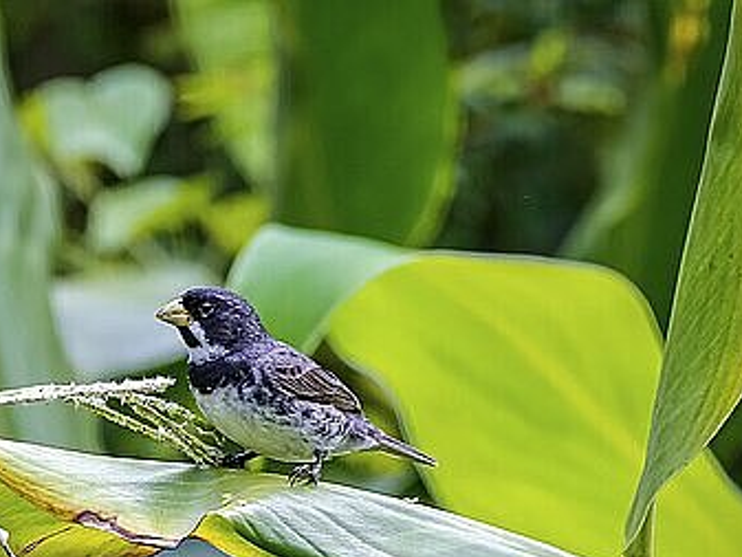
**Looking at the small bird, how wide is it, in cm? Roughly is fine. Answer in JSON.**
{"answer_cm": 5}

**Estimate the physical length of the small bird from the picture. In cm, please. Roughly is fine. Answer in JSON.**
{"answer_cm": 11}

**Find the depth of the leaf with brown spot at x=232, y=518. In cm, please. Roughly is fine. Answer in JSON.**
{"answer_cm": 77}

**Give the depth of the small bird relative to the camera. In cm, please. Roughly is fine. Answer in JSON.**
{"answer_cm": 88}

